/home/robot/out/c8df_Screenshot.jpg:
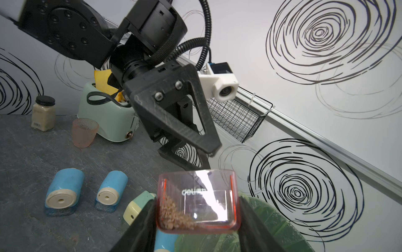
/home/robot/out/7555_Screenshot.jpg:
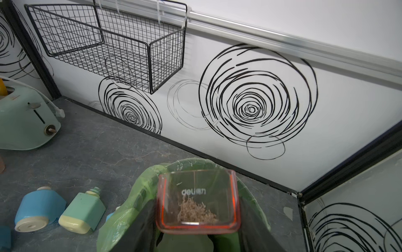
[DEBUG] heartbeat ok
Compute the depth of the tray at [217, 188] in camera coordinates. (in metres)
Approximately 0.087 m
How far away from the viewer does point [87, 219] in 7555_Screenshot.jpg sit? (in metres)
Approximately 0.317 m
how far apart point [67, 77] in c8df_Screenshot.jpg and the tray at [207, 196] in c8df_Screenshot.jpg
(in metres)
Approximately 0.783 m
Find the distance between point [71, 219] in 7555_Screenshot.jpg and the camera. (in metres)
Approximately 0.303 m
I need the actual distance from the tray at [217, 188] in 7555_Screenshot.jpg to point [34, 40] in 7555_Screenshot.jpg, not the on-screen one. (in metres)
Approximately 0.890 m
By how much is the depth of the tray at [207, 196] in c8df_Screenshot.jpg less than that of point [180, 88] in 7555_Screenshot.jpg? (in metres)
0.385 m
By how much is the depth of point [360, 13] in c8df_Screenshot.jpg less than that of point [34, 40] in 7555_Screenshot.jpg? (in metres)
0.175 m
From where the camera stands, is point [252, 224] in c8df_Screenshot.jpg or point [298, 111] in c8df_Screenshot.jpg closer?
Point [252, 224] in c8df_Screenshot.jpg
